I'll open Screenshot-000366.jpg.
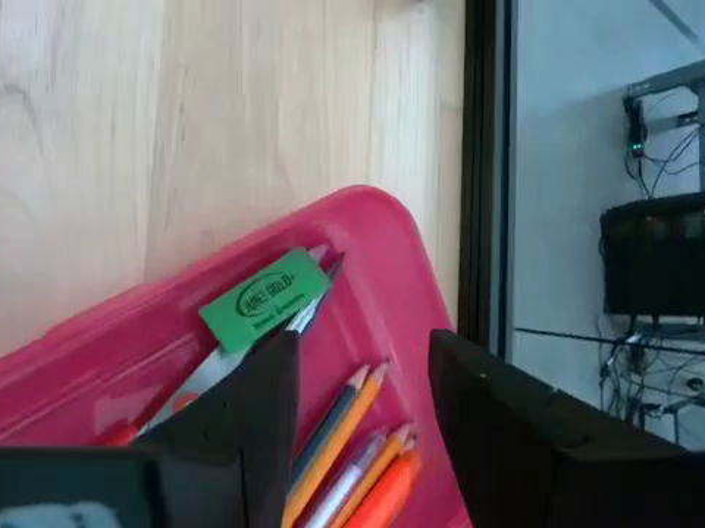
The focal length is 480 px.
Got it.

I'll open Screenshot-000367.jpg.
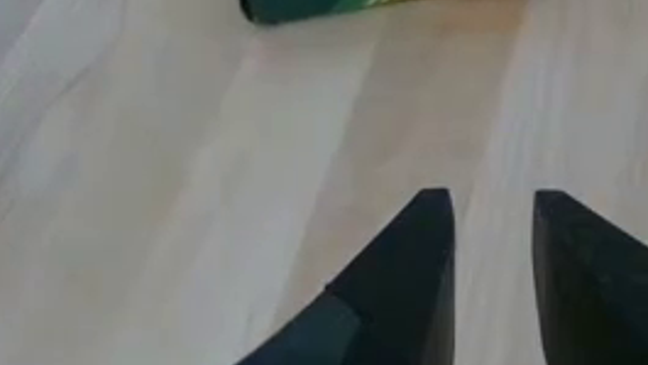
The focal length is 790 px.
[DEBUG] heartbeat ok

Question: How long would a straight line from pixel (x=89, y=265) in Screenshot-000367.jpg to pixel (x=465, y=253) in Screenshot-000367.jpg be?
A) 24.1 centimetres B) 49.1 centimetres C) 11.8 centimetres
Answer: C

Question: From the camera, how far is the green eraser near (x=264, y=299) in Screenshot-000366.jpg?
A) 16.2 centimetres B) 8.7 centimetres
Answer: A

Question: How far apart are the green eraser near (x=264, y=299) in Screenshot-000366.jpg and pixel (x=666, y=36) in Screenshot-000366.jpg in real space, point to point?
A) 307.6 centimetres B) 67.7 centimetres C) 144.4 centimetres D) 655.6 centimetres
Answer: A

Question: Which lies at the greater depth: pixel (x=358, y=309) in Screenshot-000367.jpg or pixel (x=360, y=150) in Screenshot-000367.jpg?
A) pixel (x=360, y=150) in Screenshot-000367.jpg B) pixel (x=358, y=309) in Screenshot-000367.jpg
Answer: A

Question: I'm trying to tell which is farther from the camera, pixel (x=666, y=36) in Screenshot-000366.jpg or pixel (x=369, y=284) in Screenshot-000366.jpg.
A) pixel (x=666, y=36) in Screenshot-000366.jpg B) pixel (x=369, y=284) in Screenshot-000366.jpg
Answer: A

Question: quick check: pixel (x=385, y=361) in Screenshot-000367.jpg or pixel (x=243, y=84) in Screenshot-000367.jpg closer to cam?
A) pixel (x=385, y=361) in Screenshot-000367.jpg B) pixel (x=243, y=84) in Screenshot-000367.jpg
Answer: A

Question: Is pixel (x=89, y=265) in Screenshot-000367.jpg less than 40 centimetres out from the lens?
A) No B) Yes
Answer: B

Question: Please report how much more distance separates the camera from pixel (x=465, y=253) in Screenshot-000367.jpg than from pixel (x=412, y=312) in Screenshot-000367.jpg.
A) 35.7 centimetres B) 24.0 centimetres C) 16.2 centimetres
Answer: C

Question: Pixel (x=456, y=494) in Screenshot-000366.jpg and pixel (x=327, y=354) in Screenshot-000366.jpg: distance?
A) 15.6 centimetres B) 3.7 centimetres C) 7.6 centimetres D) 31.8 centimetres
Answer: C

